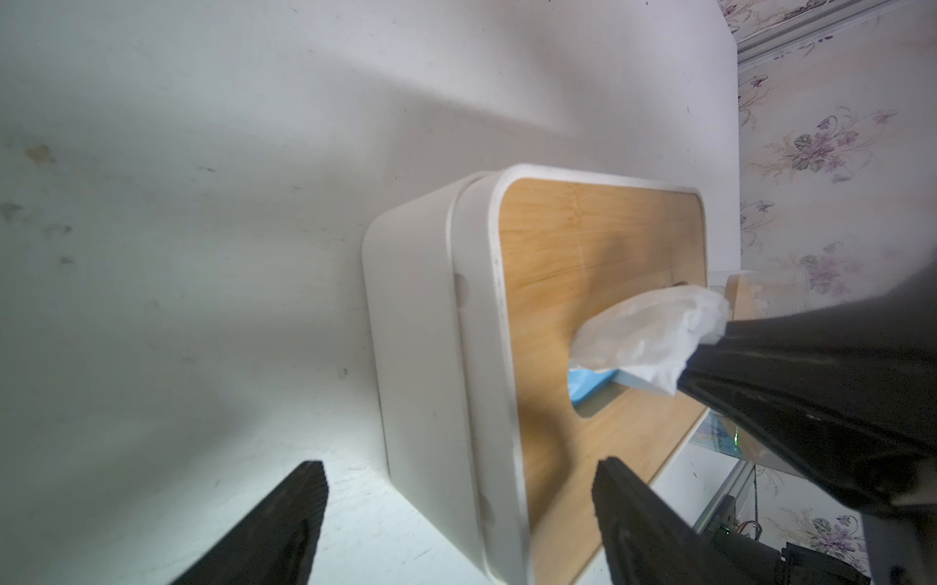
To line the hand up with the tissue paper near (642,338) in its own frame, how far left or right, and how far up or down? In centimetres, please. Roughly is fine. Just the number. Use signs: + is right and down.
[6, -3]
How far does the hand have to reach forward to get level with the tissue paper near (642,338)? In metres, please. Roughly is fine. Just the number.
0.02
